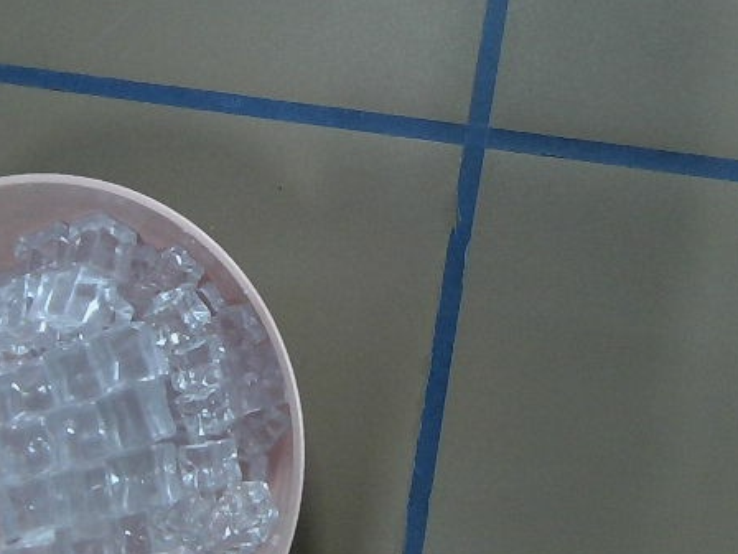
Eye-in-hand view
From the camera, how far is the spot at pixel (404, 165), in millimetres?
It's about 367 mm away.
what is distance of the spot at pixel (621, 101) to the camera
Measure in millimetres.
The camera is 358 mm from the spot at pixel (621, 101).
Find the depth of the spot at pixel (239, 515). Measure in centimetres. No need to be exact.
Around 31 cm.
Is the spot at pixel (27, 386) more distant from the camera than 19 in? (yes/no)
No.
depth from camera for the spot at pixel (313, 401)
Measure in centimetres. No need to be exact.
Maybe 36 cm.
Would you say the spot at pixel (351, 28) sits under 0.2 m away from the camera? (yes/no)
No.
